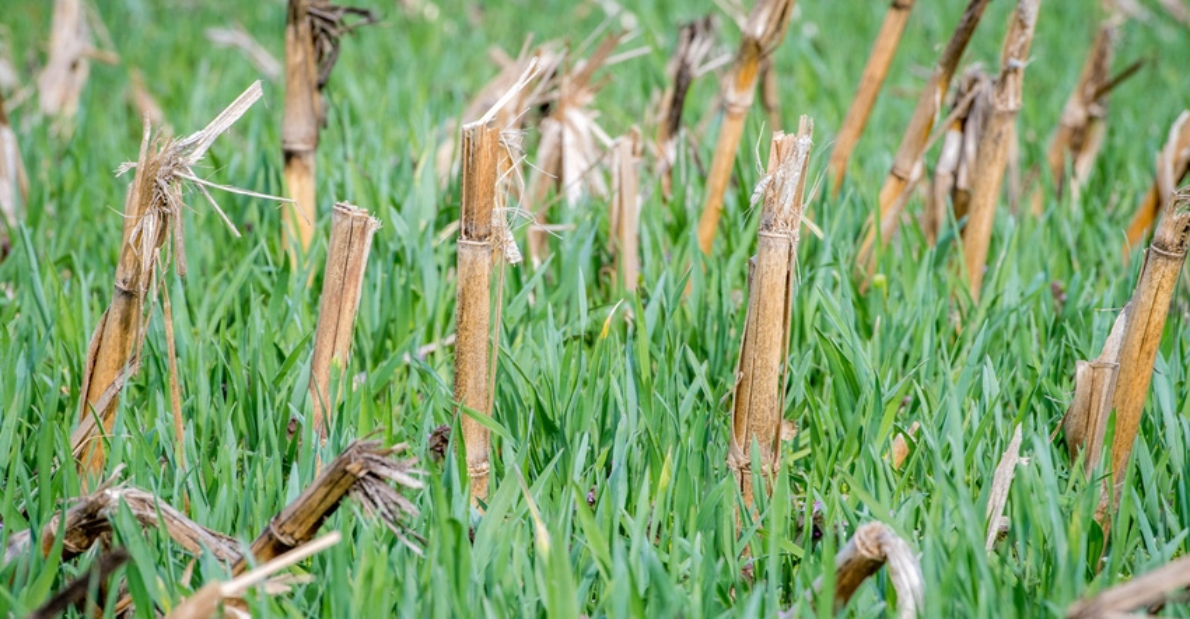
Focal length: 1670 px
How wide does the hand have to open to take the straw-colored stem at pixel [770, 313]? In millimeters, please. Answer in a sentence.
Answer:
Side to side, the width of the straw-colored stem at pixel [770, 313] is about 21 mm.
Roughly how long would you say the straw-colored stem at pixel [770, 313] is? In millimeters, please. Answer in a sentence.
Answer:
Lengthwise, the straw-colored stem at pixel [770, 313] comes in at around 210 mm.
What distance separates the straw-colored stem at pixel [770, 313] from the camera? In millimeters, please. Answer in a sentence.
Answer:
The z-distance from the camera to the straw-colored stem at pixel [770, 313] is 897 mm.
